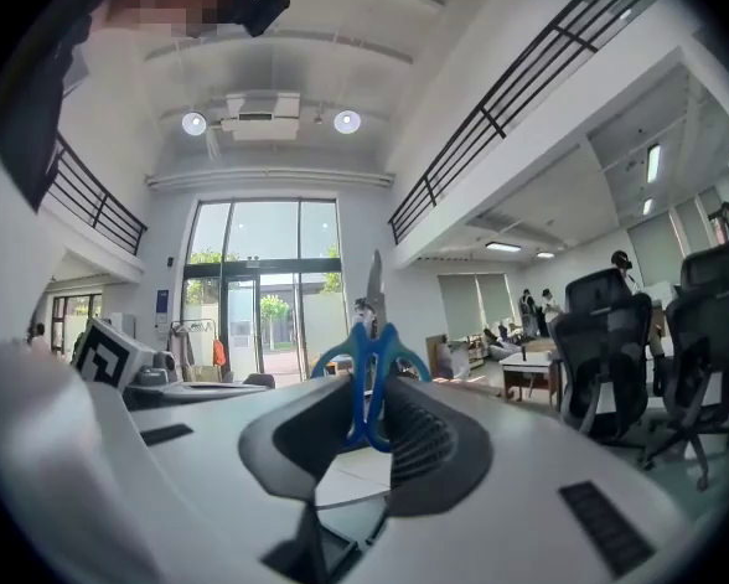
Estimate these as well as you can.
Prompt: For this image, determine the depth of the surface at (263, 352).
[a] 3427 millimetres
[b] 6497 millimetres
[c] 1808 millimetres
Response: a

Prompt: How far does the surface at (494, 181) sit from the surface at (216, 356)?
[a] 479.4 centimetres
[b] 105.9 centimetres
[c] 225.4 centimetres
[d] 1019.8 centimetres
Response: a

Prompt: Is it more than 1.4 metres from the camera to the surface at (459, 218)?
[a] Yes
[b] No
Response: a

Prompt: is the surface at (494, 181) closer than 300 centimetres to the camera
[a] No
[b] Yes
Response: b

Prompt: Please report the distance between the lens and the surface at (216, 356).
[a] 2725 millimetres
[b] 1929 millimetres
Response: a

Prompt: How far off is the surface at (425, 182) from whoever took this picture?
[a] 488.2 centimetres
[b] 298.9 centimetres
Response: b

